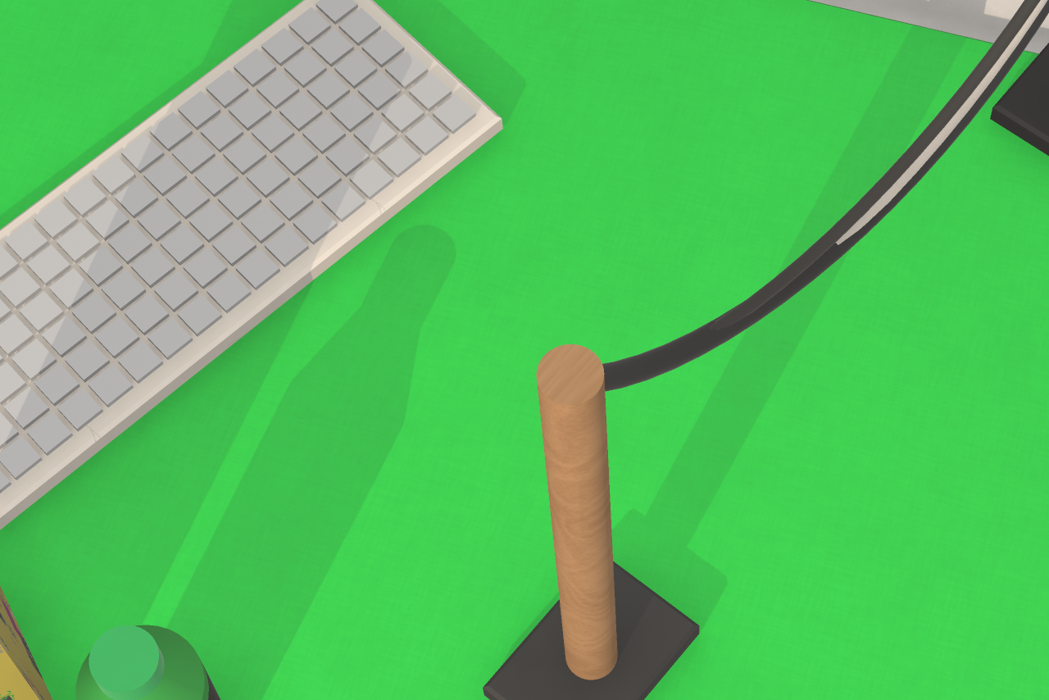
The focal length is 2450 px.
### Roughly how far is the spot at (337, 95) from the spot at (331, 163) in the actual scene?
0.04 meters.

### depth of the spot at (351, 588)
1.18 meters.

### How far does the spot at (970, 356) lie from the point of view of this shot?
1.22 meters.

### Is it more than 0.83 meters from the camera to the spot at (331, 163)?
Yes.

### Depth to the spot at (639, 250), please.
1.25 meters.

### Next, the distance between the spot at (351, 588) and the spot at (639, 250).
0.23 meters.

